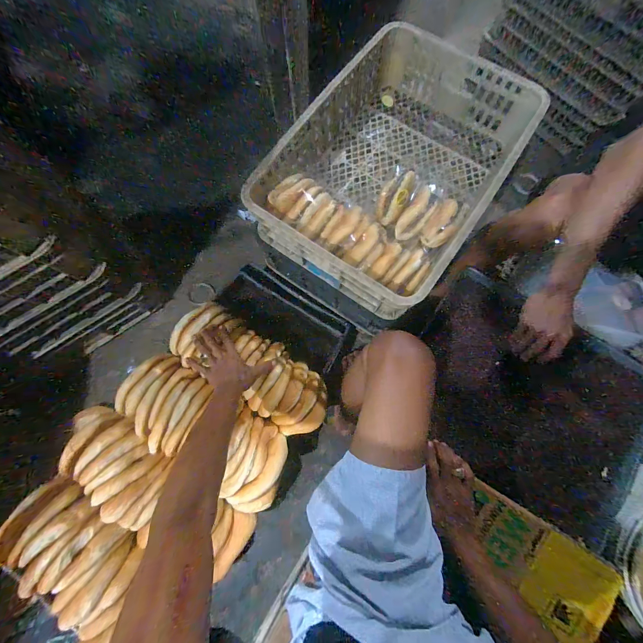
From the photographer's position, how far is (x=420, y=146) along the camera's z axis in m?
0.77

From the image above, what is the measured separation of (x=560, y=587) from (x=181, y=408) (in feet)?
2.56

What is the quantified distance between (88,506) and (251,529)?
1.126 feet

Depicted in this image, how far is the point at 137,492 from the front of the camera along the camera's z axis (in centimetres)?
61.5

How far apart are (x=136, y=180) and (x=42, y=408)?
2.279 ft

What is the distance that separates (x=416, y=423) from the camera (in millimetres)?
404

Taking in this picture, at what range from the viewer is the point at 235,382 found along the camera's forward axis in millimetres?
616

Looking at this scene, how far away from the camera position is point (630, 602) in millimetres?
484

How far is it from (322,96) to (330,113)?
0.141 ft

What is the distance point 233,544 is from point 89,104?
3.313ft

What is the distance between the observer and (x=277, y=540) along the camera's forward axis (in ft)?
2.69

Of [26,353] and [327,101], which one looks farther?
[26,353]

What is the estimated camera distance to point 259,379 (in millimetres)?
709

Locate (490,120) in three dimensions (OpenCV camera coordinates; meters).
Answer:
(0.428, -0.508, 0.746)

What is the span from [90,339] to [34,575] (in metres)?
0.56

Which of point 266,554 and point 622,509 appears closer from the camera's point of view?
point 622,509

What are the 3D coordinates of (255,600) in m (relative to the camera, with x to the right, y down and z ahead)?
(-0.170, 0.721, 0.763)

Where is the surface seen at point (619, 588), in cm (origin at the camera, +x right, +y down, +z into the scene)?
(50.0, 44.8, 49.5)

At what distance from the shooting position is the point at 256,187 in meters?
0.61

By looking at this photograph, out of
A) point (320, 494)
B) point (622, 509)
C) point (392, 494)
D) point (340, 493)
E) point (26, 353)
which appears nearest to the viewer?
point (392, 494)

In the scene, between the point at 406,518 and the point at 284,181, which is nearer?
the point at 406,518

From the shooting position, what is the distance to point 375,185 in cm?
75.3

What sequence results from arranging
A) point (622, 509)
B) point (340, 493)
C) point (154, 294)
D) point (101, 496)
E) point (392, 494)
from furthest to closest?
point (154, 294) → point (101, 496) → point (622, 509) → point (340, 493) → point (392, 494)
